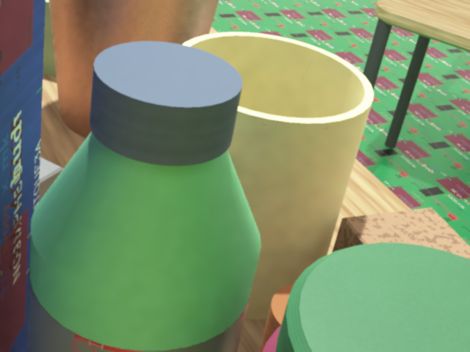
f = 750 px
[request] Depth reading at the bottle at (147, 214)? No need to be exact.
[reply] Close to 0.15 metres.
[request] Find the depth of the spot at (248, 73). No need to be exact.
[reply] 0.30 metres or so.
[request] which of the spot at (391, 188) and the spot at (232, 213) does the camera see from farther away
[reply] The spot at (391, 188) is further.
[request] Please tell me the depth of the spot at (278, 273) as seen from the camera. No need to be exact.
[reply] 0.27 metres, roughly.
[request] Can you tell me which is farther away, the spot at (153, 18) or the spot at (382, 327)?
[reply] The spot at (153, 18), by depth.
